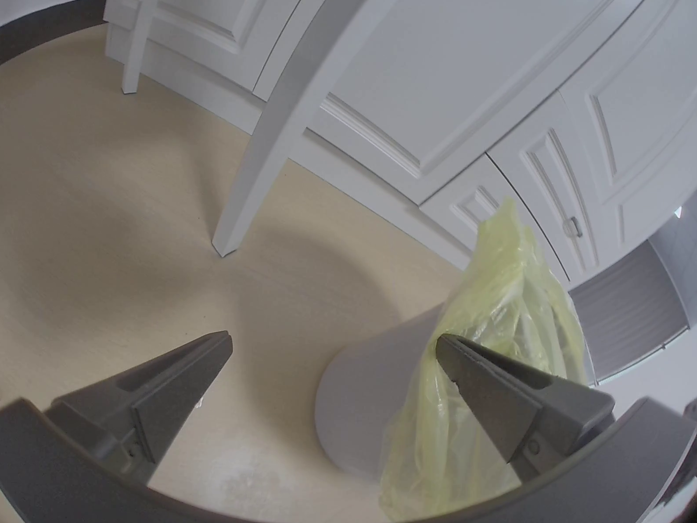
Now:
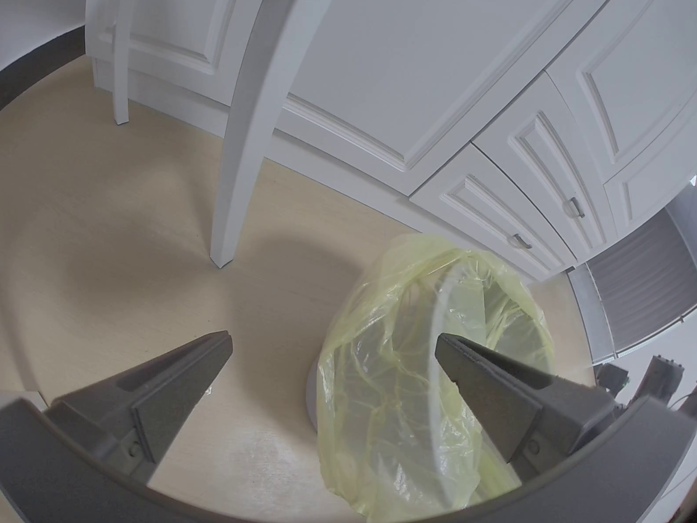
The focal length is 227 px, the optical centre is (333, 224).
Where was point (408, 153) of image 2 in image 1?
[425, 159]
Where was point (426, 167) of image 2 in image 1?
[440, 175]
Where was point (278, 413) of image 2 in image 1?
[283, 432]
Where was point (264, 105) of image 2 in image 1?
[342, 45]
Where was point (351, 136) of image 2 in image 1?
[370, 135]
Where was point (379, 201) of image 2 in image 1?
[387, 208]
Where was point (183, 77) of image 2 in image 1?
[204, 53]
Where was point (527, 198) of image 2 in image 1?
[531, 214]
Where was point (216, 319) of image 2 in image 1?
[212, 316]
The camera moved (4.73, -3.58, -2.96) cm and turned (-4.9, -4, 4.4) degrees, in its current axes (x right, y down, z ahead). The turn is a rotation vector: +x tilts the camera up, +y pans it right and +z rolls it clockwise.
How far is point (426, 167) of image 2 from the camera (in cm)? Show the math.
Match in image 1: (440, 175)
Lens distortion: too large to triangulate
Depth ~ 42.6 cm
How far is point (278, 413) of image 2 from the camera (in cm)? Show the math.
Match in image 1: (283, 432)
Lens distortion: too large to triangulate
Depth ~ 23.7 cm
